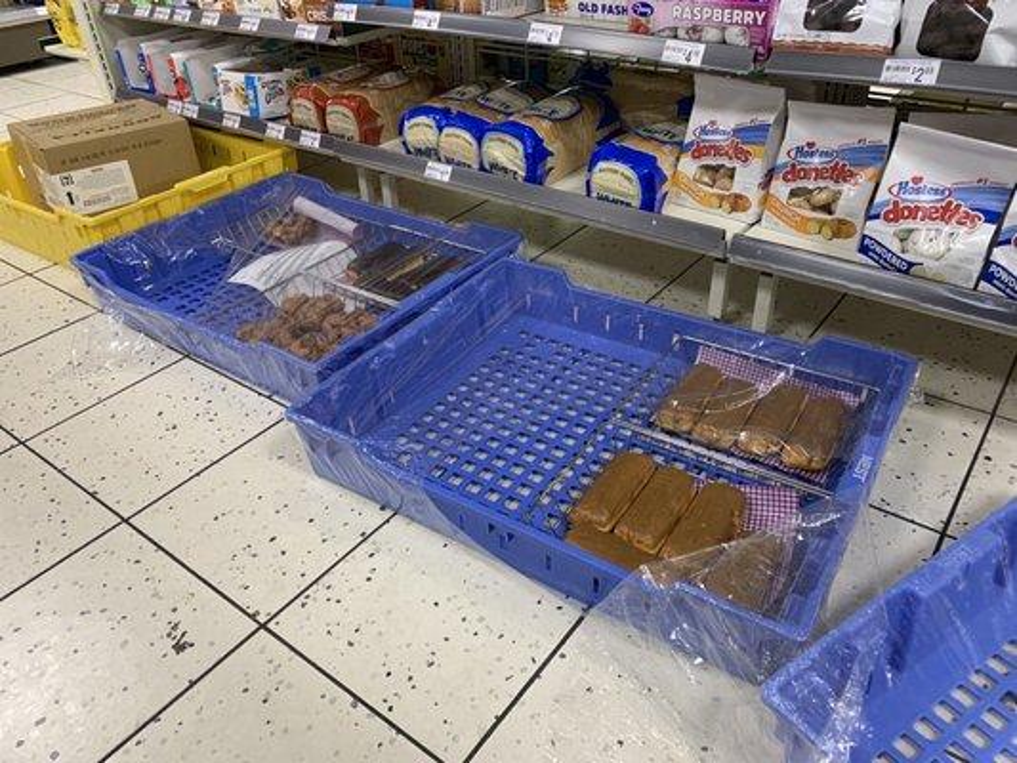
<question>Whats the length of the cardboard box near (103, 155)
Answer in metres. Leave out the unit.</question>
<answer>0.32</answer>
<question>Does a 0.024 m opening suffice to grasp the wrapped pastry near (657, 510) across its width?</question>
<answer>no</answer>
<question>What is the real-world size of the blue plastic crate near (558, 422) at its longest (metres)? Leave out the unit.</question>
<answer>0.72</answer>
